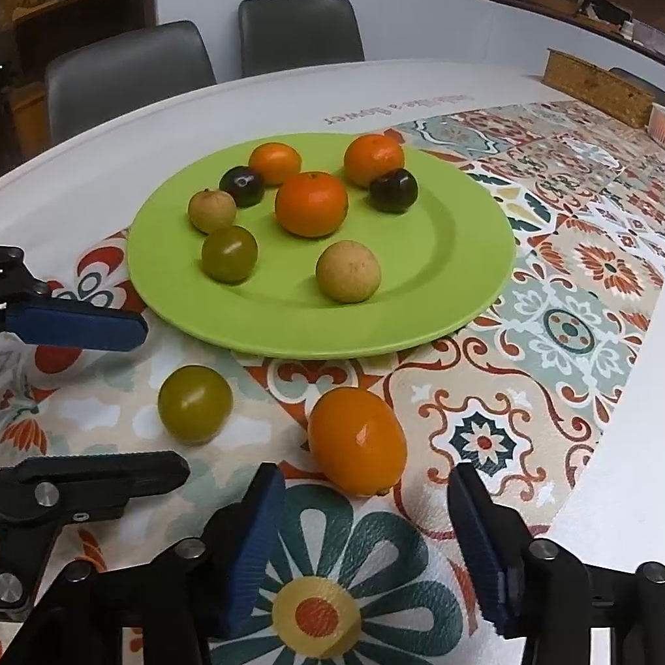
grip width for the yellowish fruit at <347, 268> ... 28 mm.
the orange at <358, 445>_width ... 29 mm.
the green plate distance to camera ... 205 mm.
